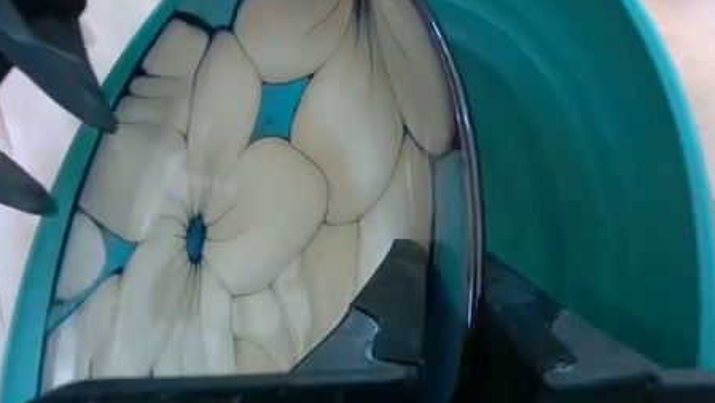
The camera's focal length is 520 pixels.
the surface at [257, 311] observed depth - 6.1 inches
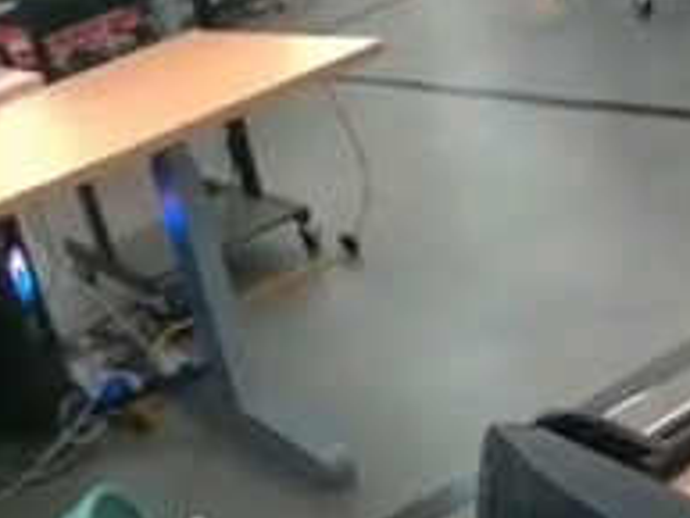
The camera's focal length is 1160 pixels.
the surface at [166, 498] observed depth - 93.0 inches
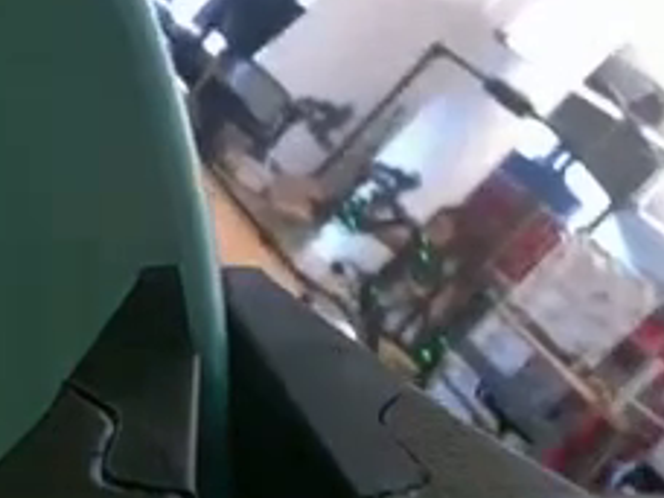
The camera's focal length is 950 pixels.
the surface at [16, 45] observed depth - 4.4 inches
